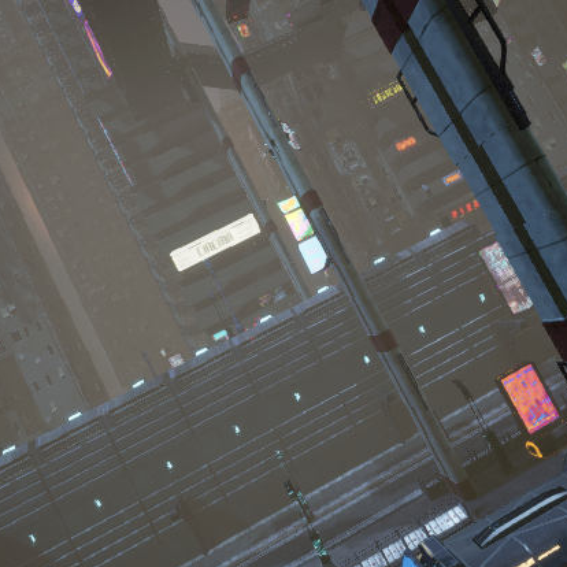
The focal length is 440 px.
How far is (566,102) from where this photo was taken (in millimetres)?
58909

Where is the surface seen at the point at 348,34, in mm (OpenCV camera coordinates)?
(7437, -28670, 51892)

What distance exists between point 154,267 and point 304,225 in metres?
31.3

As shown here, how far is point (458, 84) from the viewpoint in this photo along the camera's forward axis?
1013 centimetres

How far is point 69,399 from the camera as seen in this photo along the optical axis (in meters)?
47.7

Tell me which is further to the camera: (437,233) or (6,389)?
(6,389)

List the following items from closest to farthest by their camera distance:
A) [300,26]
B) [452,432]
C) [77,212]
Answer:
[452,432], [300,26], [77,212]

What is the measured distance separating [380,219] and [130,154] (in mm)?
29303

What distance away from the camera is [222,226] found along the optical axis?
48.9 meters

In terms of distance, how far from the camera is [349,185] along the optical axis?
50937 mm

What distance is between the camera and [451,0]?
9644 mm

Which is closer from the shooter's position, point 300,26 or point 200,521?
point 200,521

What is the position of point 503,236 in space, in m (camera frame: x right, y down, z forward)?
(5.42, -1.15, 11.08)

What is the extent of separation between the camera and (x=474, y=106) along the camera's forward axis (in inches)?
393

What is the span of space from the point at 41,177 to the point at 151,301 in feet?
95.8

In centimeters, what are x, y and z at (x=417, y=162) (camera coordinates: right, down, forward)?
(1498, -1358, 5043)

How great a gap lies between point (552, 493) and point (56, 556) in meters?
35.2

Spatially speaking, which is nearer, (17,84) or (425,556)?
(425,556)

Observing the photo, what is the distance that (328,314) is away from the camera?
38.5 metres

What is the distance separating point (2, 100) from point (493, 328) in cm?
8619

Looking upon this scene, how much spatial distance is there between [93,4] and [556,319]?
38.1 meters

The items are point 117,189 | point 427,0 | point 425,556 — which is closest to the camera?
point 427,0

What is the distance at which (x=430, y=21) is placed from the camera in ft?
32.9
